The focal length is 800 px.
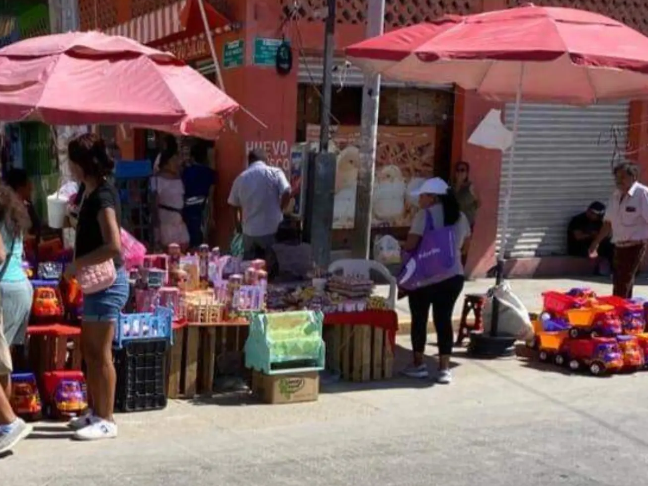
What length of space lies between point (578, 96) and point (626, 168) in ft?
3.32

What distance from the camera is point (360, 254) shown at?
9.01 m

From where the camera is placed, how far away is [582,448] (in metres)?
5.25

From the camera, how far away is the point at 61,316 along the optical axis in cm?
563

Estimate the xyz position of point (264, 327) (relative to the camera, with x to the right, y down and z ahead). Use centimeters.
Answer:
(-44, 63, 592)

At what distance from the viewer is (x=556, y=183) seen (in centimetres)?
1216

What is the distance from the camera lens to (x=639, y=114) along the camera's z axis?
12396mm

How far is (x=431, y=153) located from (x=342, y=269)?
425cm

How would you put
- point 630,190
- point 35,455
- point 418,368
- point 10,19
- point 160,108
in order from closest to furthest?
1. point 35,455
2. point 160,108
3. point 418,368
4. point 630,190
5. point 10,19

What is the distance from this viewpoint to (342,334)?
673 cm

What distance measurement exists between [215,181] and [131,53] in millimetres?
3902

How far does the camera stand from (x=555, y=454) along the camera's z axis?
5.11m

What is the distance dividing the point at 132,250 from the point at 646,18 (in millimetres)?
9279

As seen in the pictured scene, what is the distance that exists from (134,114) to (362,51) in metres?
2.34

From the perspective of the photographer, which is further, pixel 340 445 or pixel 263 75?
pixel 263 75

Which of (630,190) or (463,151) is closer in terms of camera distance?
(630,190)

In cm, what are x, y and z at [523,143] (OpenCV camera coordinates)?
(288, -144, 1181)

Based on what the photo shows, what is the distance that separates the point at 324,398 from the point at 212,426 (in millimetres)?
1104

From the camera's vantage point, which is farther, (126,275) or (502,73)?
(502,73)

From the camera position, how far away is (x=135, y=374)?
5.59 metres

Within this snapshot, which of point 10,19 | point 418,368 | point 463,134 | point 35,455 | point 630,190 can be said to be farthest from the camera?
point 10,19

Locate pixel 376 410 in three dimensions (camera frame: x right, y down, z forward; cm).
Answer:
(39, 124, 596)

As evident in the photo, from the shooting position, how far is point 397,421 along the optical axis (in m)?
5.73
